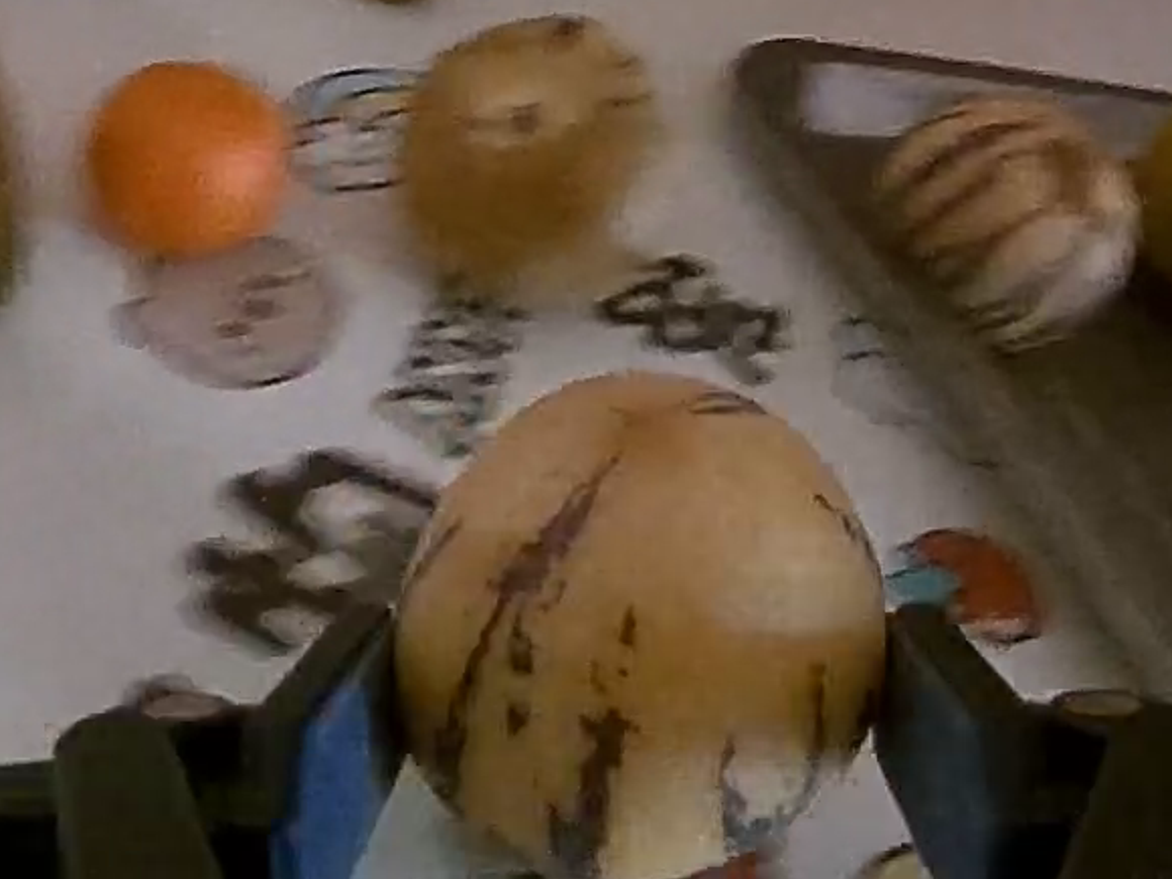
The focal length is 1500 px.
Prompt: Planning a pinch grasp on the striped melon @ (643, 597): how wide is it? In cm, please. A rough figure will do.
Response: 5

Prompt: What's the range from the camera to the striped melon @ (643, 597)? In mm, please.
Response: 126

